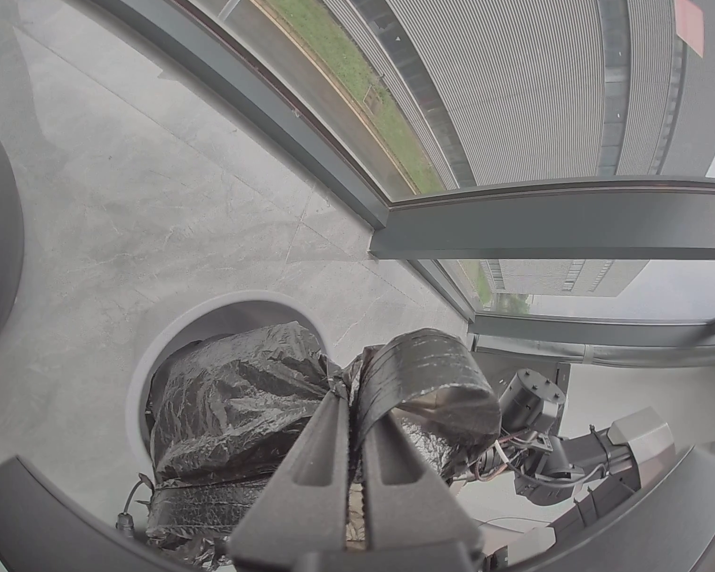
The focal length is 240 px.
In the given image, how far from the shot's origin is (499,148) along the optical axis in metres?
0.440

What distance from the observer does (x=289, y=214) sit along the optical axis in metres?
0.488

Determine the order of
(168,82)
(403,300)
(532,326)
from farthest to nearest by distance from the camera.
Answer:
(532,326) → (403,300) → (168,82)

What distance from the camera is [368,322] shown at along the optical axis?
0.740 m

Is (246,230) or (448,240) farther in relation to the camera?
(448,240)

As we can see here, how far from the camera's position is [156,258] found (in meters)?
0.302

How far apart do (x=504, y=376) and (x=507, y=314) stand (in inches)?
21.69

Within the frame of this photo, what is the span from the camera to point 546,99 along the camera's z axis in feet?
0.963

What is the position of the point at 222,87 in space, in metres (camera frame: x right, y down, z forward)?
(-0.239, -0.343, 0.310)

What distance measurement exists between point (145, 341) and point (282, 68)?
0.541 meters

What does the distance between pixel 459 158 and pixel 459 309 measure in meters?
1.115

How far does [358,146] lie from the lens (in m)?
0.536

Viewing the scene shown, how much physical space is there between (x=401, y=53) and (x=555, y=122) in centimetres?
32.2

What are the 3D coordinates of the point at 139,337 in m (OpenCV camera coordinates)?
(-0.327, 0.084, 0.290)

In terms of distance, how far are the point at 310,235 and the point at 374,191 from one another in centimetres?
23.7

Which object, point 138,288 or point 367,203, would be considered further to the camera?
point 367,203

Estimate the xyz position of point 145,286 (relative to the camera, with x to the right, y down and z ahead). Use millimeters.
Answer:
(-315, 7, 293)

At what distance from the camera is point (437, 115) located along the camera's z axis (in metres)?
0.410

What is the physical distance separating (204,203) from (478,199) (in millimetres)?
611

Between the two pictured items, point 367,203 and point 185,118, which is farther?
point 367,203

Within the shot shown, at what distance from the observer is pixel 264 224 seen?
445 mm

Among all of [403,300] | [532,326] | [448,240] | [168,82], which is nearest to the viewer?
[168,82]

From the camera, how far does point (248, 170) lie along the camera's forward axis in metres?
0.404
